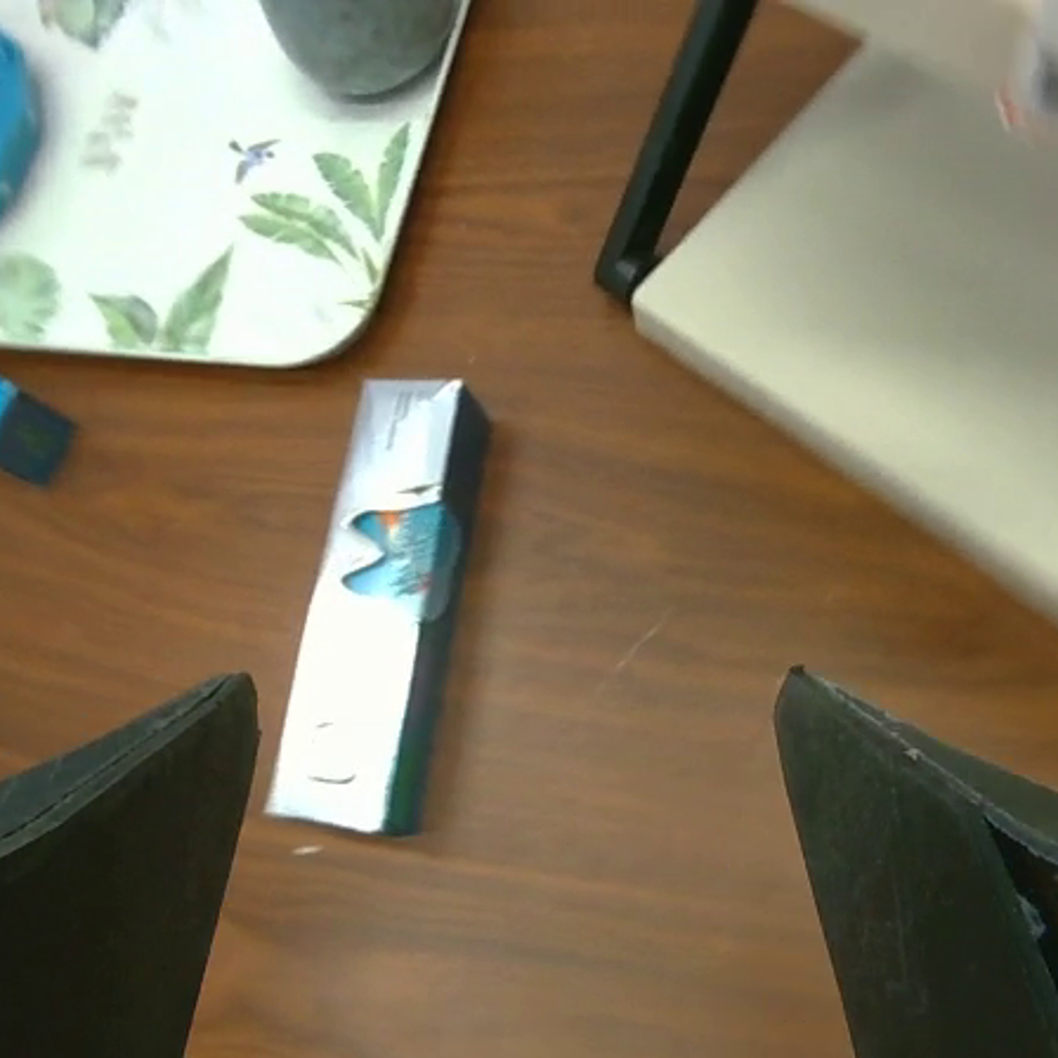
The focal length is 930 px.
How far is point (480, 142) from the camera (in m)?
0.475
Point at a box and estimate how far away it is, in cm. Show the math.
Location: (364, 702)
Edge pixels: (341, 825), (429, 380)
Apparent size = √((429 - 341)² + (825 - 380)²) = 454 px
Real size ≈ 18.3 cm
Depth = focal length · real size / apparent size = 930 · 18.3 / 454 = 37.5 cm
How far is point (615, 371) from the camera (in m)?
0.416
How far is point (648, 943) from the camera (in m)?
0.344
